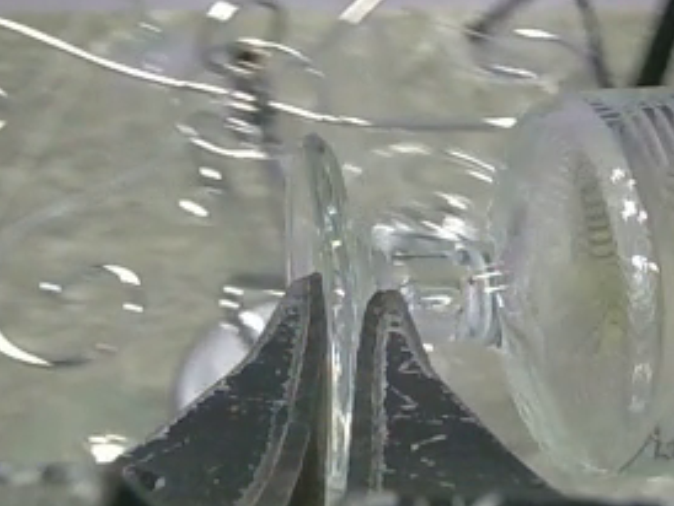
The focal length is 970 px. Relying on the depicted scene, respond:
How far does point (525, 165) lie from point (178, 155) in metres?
0.596

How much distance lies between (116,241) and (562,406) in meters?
0.576

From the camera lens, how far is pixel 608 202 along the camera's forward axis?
14.5 cm

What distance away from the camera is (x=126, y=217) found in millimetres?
713

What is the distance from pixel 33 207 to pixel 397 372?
0.653 m

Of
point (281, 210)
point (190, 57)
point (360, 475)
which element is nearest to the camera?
point (360, 475)

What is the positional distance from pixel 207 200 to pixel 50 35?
0.707 feet

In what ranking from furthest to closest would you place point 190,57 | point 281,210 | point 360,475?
point 190,57 > point 281,210 > point 360,475

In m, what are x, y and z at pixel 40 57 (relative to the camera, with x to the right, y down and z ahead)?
(-0.240, -0.160, 0.789)

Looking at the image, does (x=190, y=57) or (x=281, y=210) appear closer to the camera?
(x=281, y=210)

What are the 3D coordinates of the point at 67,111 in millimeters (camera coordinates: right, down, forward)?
(-210, -111, 761)

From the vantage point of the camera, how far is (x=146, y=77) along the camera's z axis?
77.7 cm

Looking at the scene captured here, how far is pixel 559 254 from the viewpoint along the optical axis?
6.21 inches

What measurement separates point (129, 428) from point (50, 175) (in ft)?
0.698

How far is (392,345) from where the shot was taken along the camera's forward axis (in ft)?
0.380

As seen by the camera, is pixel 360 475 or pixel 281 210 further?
pixel 281 210

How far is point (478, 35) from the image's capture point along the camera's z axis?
0.798 meters

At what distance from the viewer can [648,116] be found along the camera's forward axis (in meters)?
0.151

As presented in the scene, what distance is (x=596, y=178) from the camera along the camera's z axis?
0.485ft

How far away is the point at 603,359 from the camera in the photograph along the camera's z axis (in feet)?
0.496

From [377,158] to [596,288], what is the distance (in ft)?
1.949

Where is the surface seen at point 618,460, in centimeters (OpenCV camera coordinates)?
(4.5, 3.3, 15.4)
